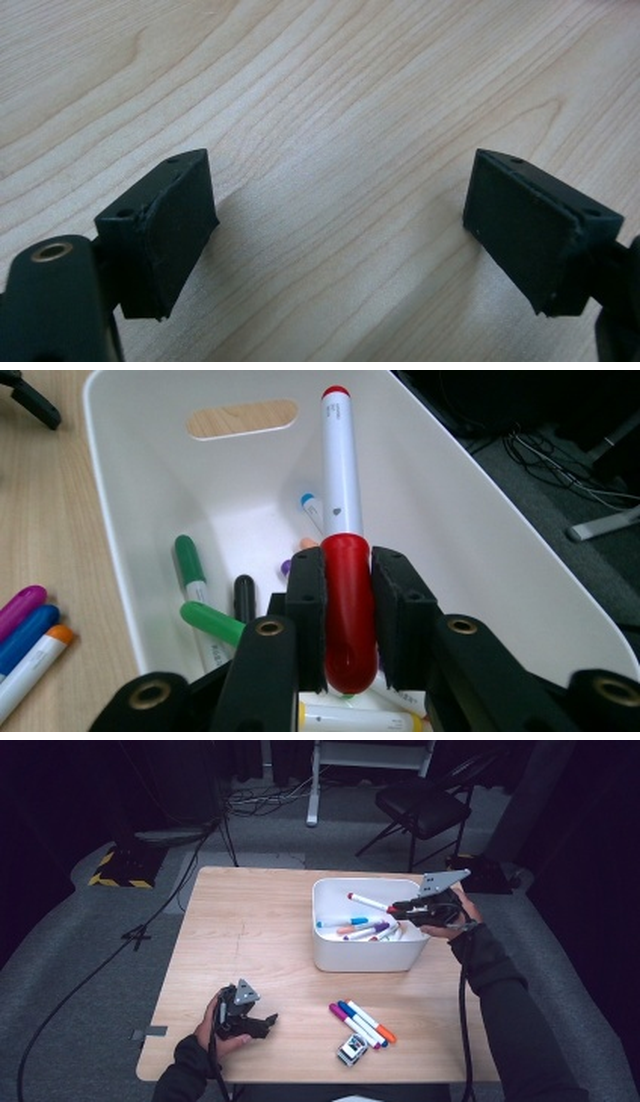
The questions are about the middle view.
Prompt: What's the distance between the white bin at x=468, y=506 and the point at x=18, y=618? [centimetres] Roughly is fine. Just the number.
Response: 30

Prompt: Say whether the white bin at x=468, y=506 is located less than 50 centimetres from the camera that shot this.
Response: yes

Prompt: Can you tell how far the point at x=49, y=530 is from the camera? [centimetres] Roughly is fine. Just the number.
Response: 27

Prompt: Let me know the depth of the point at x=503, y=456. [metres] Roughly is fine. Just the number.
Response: 1.55

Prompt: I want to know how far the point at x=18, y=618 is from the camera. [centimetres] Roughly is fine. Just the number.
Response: 22

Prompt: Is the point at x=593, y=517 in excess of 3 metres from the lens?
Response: no

